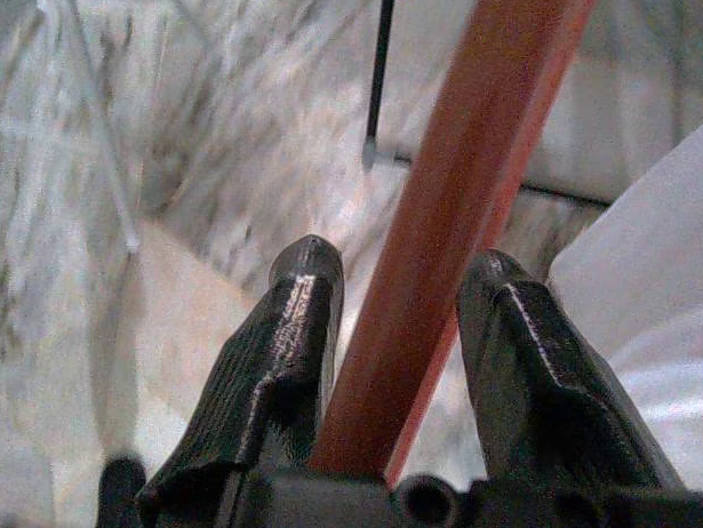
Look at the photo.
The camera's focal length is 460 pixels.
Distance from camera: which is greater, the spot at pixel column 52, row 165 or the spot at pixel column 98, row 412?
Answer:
the spot at pixel column 52, row 165
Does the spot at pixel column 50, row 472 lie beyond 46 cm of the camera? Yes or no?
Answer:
yes
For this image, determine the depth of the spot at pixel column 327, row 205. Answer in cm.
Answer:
77.1 cm
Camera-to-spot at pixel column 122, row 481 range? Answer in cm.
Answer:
67.0 cm
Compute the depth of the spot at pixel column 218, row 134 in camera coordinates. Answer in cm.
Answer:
81.2 cm
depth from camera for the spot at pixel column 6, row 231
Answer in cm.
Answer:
77.7 cm
